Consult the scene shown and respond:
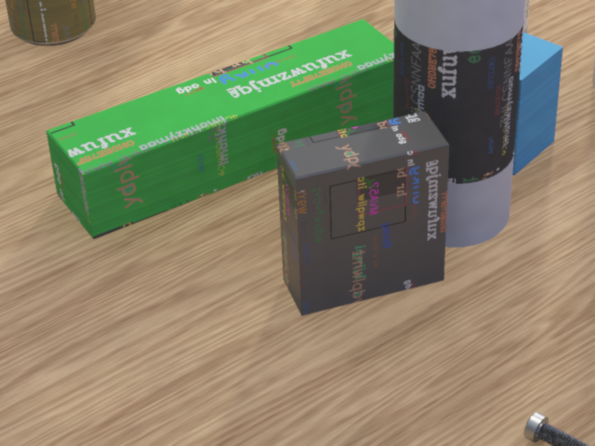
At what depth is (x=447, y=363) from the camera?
66.8cm

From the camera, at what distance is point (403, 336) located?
68.2 centimetres

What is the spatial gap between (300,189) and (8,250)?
0.177 metres

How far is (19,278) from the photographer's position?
28.52 inches

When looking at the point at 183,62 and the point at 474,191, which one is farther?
the point at 183,62

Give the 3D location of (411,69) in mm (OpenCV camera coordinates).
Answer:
(53, -71, 678)

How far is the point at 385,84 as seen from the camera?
31.36 inches

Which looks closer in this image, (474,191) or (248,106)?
(474,191)

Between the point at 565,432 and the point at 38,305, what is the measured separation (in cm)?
25.9

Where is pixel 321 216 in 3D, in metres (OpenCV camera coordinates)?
(0.011, -0.003, 0.662)

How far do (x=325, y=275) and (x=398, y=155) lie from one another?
7.0 centimetres

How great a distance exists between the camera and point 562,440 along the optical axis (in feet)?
2.023

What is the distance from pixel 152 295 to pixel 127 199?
0.059 metres

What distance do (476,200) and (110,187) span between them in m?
0.182

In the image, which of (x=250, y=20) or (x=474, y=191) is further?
(x=250, y=20)

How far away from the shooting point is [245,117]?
0.756 metres

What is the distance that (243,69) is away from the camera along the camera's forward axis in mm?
787

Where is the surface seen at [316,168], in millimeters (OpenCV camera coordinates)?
(8, -24, 648)

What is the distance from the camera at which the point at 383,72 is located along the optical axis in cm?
79.1

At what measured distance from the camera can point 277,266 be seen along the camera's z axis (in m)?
0.725

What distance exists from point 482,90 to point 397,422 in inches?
6.19

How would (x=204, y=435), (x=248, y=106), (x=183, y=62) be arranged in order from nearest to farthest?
(x=204, y=435) < (x=248, y=106) < (x=183, y=62)

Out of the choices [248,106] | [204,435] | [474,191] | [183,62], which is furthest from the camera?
[183,62]
